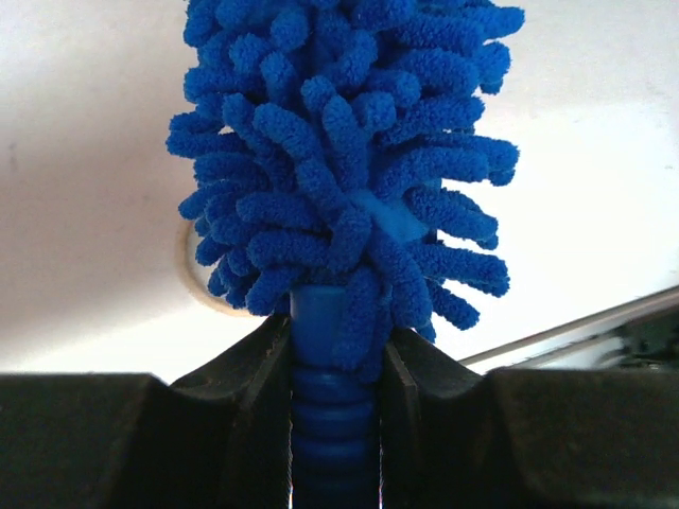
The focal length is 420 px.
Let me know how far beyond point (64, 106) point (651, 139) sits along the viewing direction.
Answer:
6.4 cm.
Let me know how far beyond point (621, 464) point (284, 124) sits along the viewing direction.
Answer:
6.8 cm.
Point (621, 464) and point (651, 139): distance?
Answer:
About 39.0 cm.
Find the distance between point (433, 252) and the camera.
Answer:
Roughly 11.0 cm from the viewpoint.
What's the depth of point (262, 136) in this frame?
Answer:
10.5 cm from the camera.
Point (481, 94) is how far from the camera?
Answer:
That's 30.4 cm.
